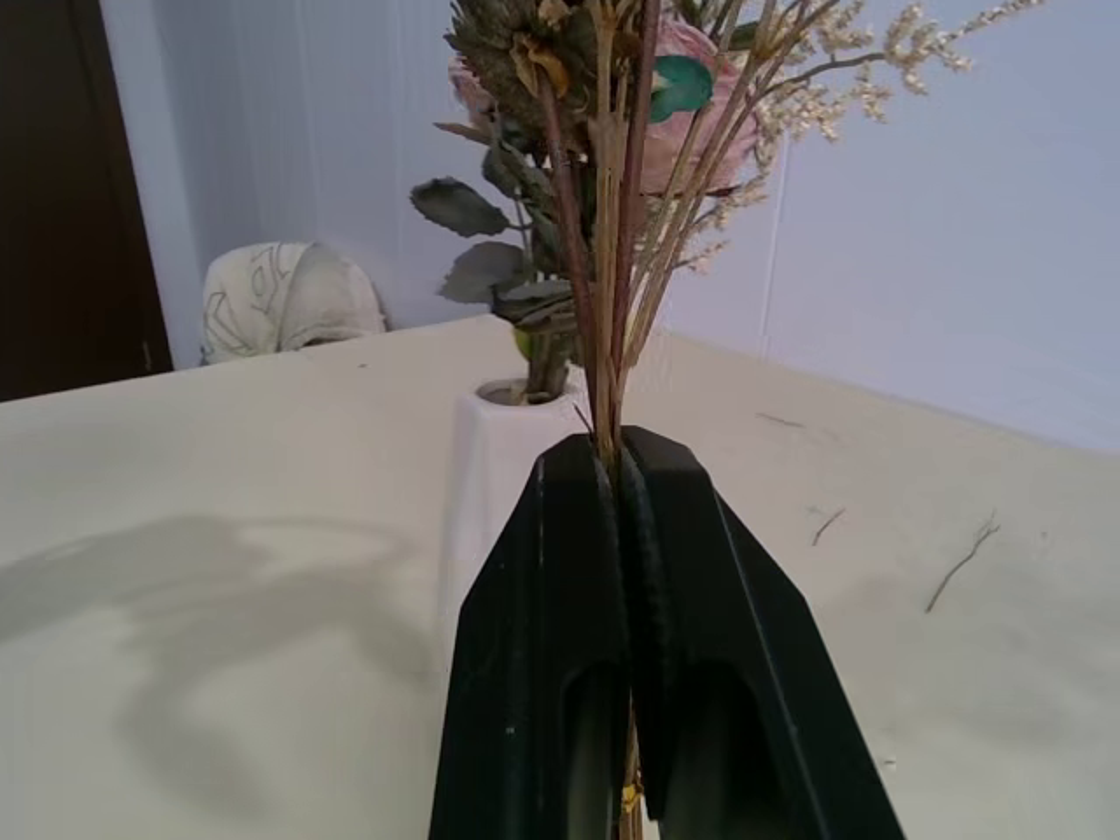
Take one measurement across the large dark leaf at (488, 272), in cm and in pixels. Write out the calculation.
Physical size ≈ 2.6 cm
Edge pixels: (450, 272), (524, 272)
Size in pixels = 524 − 450 = 74 px
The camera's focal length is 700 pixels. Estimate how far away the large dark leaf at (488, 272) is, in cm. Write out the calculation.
Depth = focal length × physical size / size in pixels = 700 × 2.6 / 74 = 24.6 cm
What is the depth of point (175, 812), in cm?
24.8
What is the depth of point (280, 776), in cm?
26.4
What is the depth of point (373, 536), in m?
0.420
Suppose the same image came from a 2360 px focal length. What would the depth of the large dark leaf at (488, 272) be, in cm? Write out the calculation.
Depth = focal length × physical size / size in pixels = 2360 × 2.6 / 74 = 82.9 cm
